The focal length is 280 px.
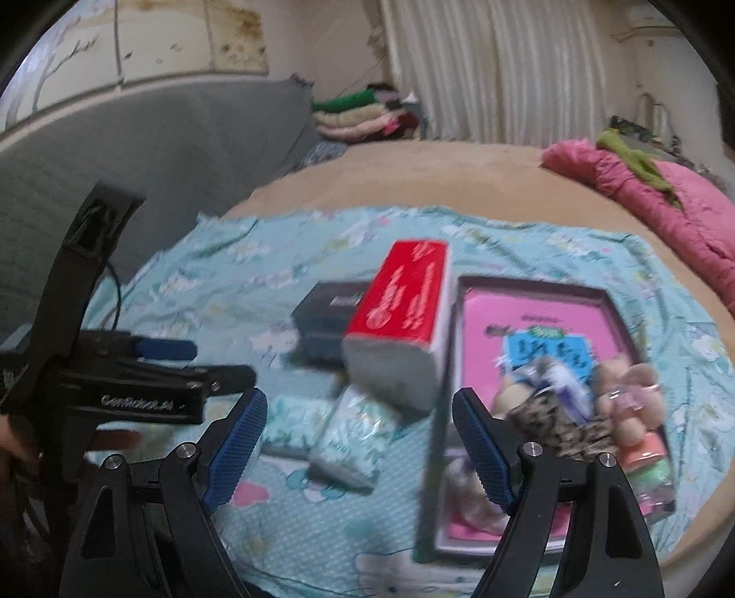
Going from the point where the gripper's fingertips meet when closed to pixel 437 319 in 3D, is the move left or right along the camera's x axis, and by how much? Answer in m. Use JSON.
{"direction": "right", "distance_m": 0.058}

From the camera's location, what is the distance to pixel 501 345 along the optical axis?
281mm

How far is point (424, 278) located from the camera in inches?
10.27

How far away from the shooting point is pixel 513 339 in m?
0.283

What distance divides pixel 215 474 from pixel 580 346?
1.155 feet

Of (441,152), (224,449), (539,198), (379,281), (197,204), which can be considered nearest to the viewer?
(224,449)

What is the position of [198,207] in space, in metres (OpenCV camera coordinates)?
(-0.538, -0.352, 0.773)

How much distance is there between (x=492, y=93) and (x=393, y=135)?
4.347 ft

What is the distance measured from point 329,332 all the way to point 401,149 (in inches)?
53.06

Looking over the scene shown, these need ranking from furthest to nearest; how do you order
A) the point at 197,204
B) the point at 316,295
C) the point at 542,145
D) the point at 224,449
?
the point at 542,145
the point at 197,204
the point at 316,295
the point at 224,449

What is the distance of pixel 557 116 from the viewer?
5.786 ft

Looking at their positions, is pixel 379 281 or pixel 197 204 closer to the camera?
pixel 379 281

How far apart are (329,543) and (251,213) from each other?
827 mm

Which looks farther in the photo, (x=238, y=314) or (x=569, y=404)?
(x=238, y=314)

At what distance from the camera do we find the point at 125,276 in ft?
1.742

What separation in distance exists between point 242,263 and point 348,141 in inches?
60.97

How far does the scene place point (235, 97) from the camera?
89.2 centimetres

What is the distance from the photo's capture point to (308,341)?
0.987ft

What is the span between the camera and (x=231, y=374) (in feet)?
0.515

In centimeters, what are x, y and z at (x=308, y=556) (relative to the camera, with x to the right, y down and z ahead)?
(-4.1, 18.5, 15.6)

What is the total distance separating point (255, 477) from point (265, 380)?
0.382ft

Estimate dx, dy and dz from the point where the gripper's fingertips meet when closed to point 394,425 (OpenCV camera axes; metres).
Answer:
(0.026, 0.057, 0.099)

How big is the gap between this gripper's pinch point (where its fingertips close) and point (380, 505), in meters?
0.126

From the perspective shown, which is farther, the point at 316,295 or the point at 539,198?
the point at 539,198

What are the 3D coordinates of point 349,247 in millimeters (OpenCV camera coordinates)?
(-24, -125, 516)

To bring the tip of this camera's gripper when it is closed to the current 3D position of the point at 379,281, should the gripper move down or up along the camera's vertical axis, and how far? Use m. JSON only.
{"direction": "up", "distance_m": 0.068}

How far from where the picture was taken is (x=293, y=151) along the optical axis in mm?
1298
